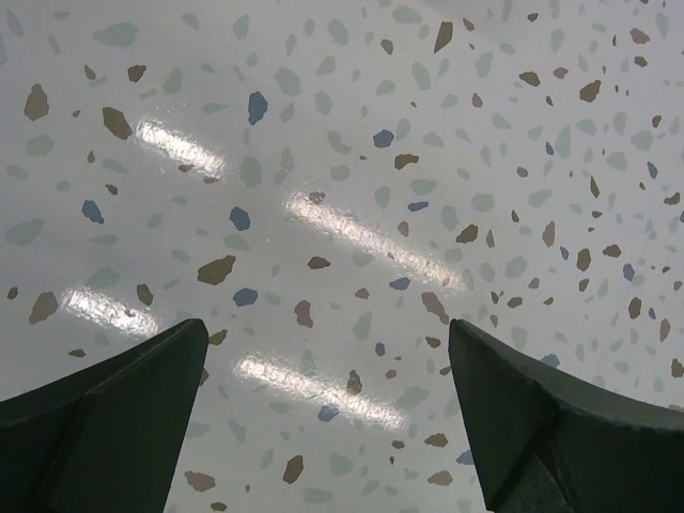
Input: Find the real distance, not the image one, between the point at (176, 188) and the point at (346, 166).
(a) 112 millimetres
(b) 11 millimetres
(c) 51 millimetres
(d) 23 millimetres
Output: (a)
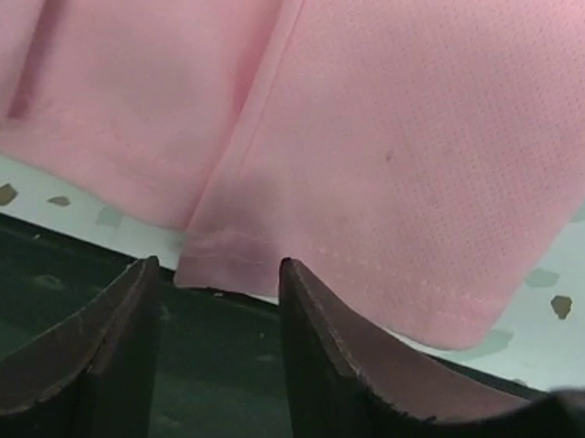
Input: Find the real distance, not the image one, between the point at (386, 261) and the point at (465, 234). (Unit: millimetres)
Output: 21 millimetres
